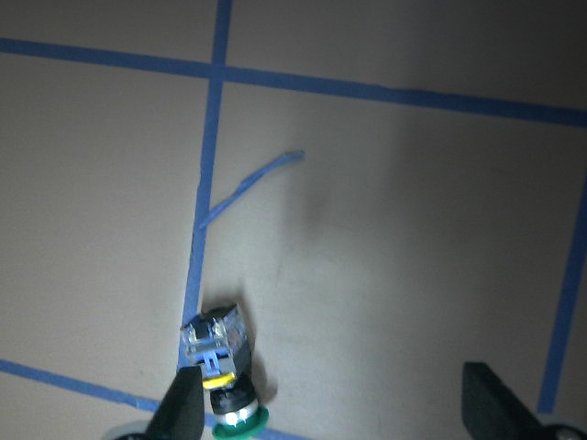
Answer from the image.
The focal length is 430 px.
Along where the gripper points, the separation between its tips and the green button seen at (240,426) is 9.9 cm.
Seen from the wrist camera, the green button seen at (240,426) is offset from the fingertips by 4.8 cm to the left.
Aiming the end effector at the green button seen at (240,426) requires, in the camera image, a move down.
